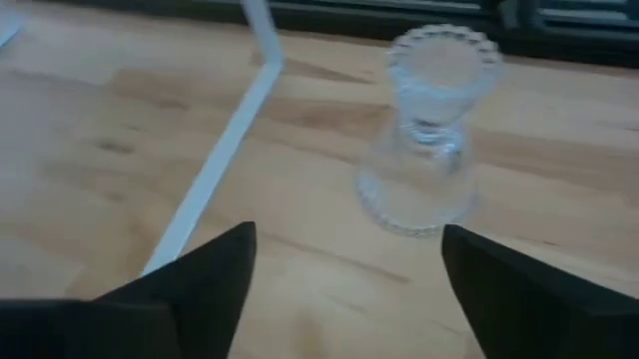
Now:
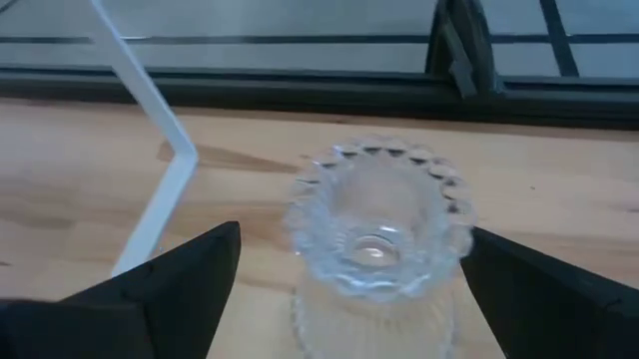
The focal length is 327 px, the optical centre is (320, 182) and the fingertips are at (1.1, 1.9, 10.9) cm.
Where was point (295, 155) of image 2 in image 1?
[361, 70]
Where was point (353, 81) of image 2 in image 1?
[422, 13]
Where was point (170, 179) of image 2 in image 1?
[261, 79]
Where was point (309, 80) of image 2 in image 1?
[382, 10]
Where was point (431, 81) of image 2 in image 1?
[481, 15]
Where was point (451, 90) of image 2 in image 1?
[496, 24]
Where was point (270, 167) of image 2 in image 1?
[341, 77]
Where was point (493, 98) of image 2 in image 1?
[532, 32]
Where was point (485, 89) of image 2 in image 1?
[526, 23]
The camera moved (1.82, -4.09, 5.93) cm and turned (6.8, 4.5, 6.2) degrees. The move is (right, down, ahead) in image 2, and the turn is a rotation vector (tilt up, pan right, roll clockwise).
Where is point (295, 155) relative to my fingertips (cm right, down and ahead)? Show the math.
In image 1: (361, 70)
Lens distortion: small
Corrected for the turn = (361, 70) rotated by (-6.8, -4.5, -6.2) degrees = (324, 110)
Disparity in y = 110 − 155 = -45 px
Pixels from centre = 110 − 182 = -72 px
Depth = (focal length × move down − pixels from centre × move ahead) / disparity = (327 × (-4.09) − (-72) × 5.93) / (-45) = (-1337.43 − (-426.96)) / (-45) = -910.47 / (-45) = 20.2 cm
Right of the camera = (x − centre x) × depth / focal length = (295 − 320) × 20.2 / 327 = -1.5 cm
Down from the camera = (y − centre y) × depth / focal length = (155 − 182) × 20.2 / 327 = -1.7 cm
Offset = (right, down, depth) − fingertips = (-1.5, -1.7, 20.2) − (1.1, 1.9, 10.9) = (-2.6, -3.6, 9.3) cm
Between the fingers? no
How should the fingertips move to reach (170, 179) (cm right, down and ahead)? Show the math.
In image 1: (261, 79)
Lens distortion: small
Corrected for the turn = (261, 79) rotated by (-6.8, -4.5, -6.2) degrees = (227, 127)
Disparity in x = 227 − 170 = 57 px
Pixels from centre = 227 − 320 = -93 px
Depth = (focal length × move right − pixels from centre × move ahead) / disparity = (327 × 1.82 − (-93) × 5.93) / 57 = (595.14 − (-551.49)) / 57 = 1146.63 / 57 = 20.1 cm
Right of the camera = (x − centre x) × depth / focal length = (170 − 320) × 20.1 / 327 = -9.2 cm
Down from the camera = (y − centre y) × depth / focal length = (179 − 182) × 20.1 / 327 = -0.2 cm
Offset = (right, down, depth) − fingertips = (-9.2, -0.2, 20.1) − (1.1, 1.9, 10.9) = (-10.3, -2.1, 9.2) cm
Between the fingers? no
